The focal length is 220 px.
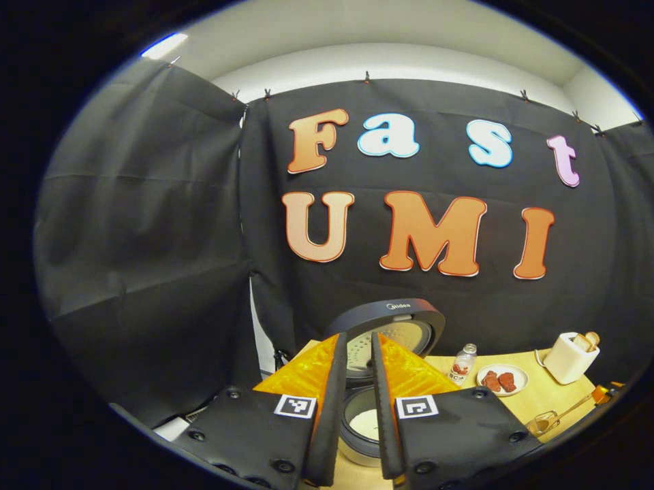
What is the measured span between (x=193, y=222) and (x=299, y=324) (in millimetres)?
776

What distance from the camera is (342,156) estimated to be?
0.801 meters

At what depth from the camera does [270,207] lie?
1.010 m

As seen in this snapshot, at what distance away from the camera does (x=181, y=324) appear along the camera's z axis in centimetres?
64.4

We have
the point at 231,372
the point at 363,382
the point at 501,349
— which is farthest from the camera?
the point at 231,372

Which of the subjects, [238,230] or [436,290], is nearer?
[436,290]

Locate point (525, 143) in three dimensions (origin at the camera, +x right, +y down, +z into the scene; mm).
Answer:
(760, -472, 493)

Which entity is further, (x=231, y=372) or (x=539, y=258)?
(x=231, y=372)

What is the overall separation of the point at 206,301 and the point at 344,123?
1.009 metres

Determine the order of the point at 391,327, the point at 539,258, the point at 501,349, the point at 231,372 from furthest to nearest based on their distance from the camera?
the point at 231,372 → the point at 501,349 → the point at 539,258 → the point at 391,327

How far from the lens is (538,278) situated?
52.8 centimetres

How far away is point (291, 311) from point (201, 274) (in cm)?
54.6

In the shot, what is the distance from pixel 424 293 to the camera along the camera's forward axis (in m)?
0.727

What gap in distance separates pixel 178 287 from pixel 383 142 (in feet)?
3.245

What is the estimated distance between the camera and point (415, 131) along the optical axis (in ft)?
2.218

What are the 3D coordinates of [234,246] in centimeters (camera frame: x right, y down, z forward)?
(-44.6, 0.4, 97.6)

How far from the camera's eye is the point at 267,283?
1077 millimetres

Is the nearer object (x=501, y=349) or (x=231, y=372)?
(x=501, y=349)

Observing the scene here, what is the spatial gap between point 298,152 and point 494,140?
823mm

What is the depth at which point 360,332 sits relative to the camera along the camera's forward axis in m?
0.292

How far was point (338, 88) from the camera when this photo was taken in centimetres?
77.4

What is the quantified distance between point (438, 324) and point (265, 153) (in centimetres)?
106.9

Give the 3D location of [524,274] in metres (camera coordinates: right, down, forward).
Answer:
(0.730, 0.126, 0.556)
